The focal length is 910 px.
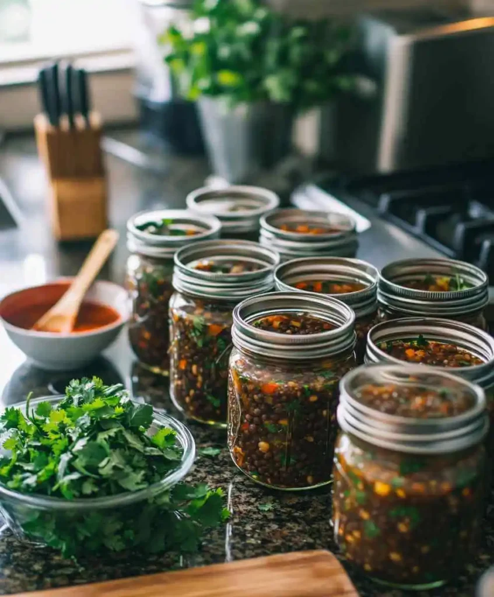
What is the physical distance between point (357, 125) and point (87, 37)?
101 cm

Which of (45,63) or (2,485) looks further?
(45,63)

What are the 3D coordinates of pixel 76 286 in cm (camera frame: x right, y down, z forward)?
(-24, -2, 131)

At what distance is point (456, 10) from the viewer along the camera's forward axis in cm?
198

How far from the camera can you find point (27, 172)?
2.15 metres

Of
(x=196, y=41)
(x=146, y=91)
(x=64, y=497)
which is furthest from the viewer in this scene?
(x=146, y=91)

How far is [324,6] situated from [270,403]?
4.24ft

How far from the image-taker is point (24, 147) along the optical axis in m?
2.31

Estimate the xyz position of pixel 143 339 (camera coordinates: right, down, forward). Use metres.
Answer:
(-0.14, 0.05, 1.22)

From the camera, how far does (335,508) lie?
2.72 feet

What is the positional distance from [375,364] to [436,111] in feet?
3.33

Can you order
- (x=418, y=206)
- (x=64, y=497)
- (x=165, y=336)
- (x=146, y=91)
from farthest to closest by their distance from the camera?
(x=146, y=91) → (x=418, y=206) → (x=165, y=336) → (x=64, y=497)

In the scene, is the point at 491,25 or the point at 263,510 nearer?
the point at 263,510

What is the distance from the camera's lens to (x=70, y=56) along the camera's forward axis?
2455 mm

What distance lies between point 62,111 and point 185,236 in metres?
0.73

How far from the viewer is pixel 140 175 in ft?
6.91

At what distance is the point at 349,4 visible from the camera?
197cm

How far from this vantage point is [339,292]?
1.03 meters

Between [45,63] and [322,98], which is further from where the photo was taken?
[45,63]

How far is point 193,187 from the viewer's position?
2002 millimetres

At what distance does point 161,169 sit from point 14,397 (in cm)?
105

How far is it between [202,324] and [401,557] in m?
0.36

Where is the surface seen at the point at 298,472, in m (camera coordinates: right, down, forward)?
(0.05, 0.18, 0.92)
